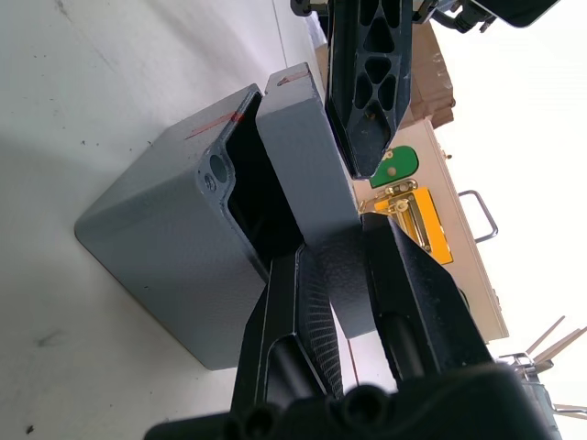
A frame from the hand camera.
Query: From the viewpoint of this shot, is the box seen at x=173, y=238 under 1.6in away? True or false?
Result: false
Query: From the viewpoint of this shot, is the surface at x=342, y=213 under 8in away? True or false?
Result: true
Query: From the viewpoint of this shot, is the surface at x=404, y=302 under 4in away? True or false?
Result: true
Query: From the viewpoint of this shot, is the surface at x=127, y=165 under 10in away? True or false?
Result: true
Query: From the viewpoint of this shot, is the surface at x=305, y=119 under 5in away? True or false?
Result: true
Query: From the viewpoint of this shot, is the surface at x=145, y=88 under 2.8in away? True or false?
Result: false
